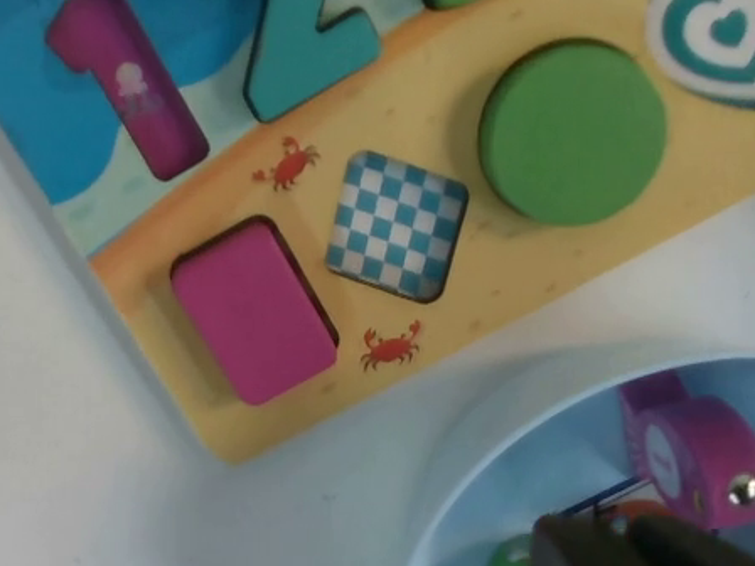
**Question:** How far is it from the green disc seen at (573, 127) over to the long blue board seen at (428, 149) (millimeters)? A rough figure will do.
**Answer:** 26 mm

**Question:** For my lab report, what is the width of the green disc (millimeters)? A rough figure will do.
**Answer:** 34 mm

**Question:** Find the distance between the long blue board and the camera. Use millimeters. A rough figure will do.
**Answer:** 198 mm

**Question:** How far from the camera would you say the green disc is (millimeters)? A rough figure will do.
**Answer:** 190 mm

